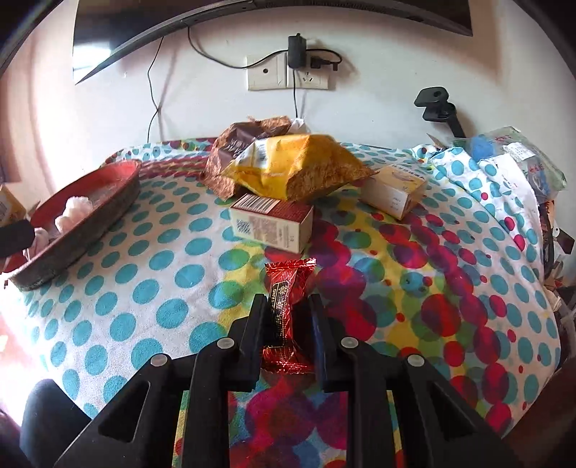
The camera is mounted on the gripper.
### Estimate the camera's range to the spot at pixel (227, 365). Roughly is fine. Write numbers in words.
Seven centimetres

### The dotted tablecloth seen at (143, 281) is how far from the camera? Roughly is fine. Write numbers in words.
Fifteen centimetres

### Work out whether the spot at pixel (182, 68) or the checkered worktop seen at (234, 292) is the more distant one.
No checkered worktop in this image

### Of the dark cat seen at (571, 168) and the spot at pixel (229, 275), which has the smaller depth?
Not in the image

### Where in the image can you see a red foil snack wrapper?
(288, 288)

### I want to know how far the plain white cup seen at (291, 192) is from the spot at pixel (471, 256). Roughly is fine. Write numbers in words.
No plain white cup in this image

